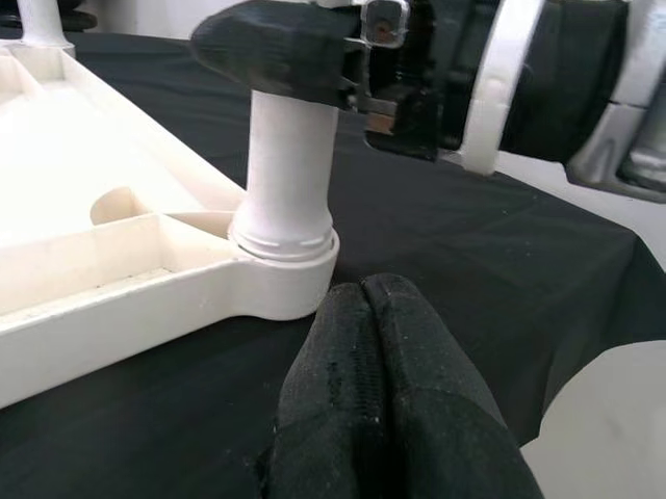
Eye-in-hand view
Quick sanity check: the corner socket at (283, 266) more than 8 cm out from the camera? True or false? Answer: true
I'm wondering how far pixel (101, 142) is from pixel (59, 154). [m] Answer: Looks like 0.04 m.
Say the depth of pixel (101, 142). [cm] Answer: It's 35 cm away.
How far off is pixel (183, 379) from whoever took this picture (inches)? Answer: Estimated at 7 in.
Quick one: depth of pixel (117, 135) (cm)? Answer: Depth: 37 cm.
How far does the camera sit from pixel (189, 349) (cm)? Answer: Its depth is about 19 cm.
